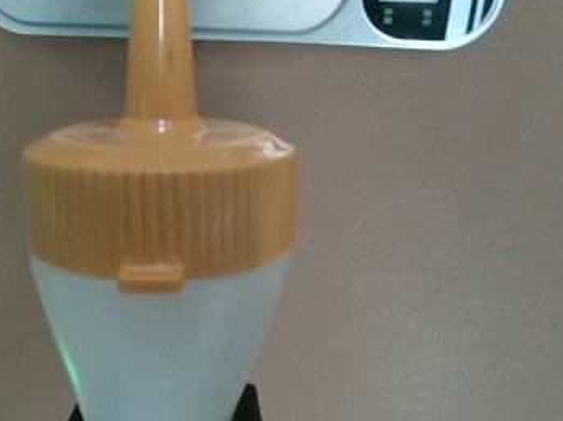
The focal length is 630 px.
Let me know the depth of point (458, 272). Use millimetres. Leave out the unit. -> 317
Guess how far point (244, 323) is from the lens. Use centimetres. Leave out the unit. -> 10.4
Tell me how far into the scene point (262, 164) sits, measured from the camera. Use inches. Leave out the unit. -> 9.8
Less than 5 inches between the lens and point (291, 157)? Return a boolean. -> false
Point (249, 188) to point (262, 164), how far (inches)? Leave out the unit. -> 6.0
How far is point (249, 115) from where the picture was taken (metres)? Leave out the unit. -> 0.282
